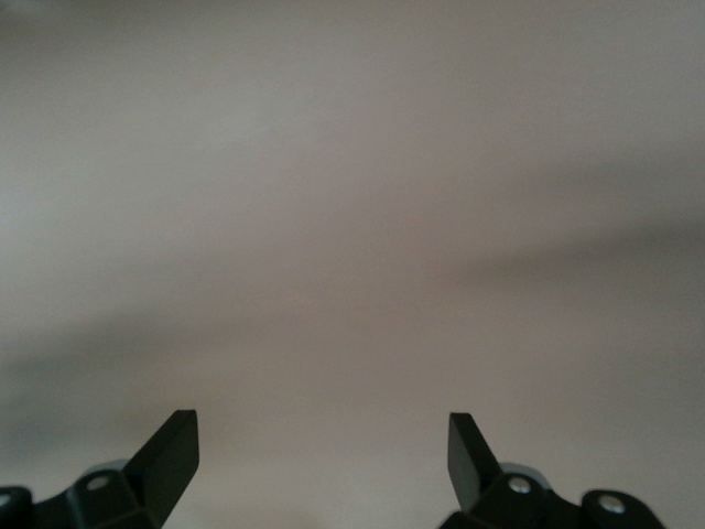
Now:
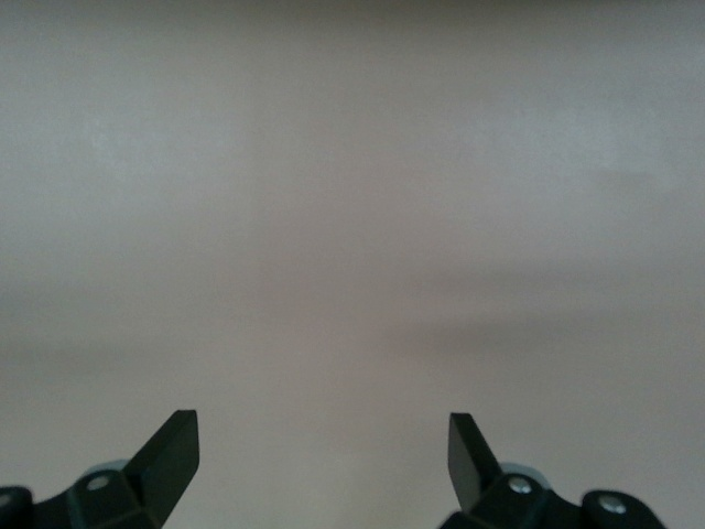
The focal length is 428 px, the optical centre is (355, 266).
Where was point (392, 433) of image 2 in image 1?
[671, 415]
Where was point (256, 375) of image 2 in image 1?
[493, 358]
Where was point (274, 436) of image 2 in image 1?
[520, 423]
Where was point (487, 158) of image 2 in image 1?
out of view
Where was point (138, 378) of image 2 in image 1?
[366, 371]
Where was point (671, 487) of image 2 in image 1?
out of view
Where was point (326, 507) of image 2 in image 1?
hidden
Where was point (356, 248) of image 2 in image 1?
[610, 196]
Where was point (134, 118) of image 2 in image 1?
[325, 93]
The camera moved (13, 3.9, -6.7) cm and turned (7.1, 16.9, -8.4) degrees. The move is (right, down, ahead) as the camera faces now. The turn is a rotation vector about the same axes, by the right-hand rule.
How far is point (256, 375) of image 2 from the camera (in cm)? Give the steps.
Same point in image 1: (493, 358)
Lens distortion: small
With the camera's turn undone = (493, 358) rotated by (-7.1, -16.9, 8.4) degrees = (347, 420)
Parallax in x = 347 − 256 = 91 px
Pixels from centre = 347 − 355 = -8 px
Depth = (focal length × move right − pixels from centre × move ahead) ÷ parallax = (428 × 13 − (-8) × (-6.7)) ÷ 91 = (5564 − 53.6) ÷ 91 = 5510.4 ÷ 91 = 60.6 cm
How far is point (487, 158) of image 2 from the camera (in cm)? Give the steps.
Same point in image 1: out of view, so can't triangulate
Estimated depth ≈ 56.4 cm
